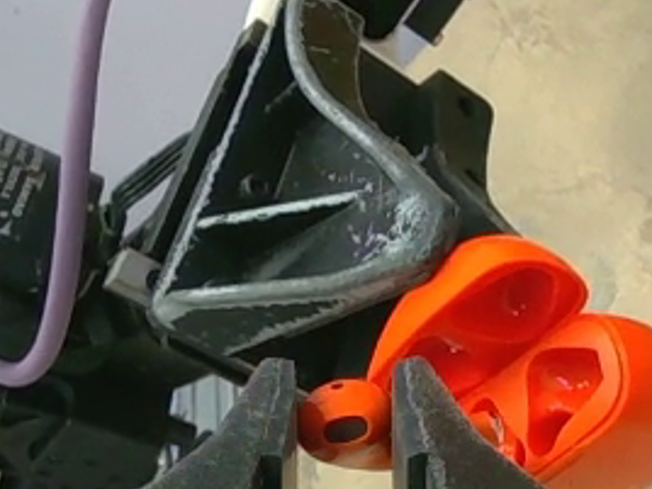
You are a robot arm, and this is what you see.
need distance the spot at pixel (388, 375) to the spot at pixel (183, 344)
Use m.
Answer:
0.077 m
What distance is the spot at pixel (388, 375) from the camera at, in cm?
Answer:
16.2 cm
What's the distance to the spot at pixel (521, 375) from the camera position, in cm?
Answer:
16.1 cm
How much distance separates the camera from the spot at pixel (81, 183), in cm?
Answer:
28.9 cm
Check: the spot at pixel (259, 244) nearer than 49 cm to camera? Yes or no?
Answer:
Yes
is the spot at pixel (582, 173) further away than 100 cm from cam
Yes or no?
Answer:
No
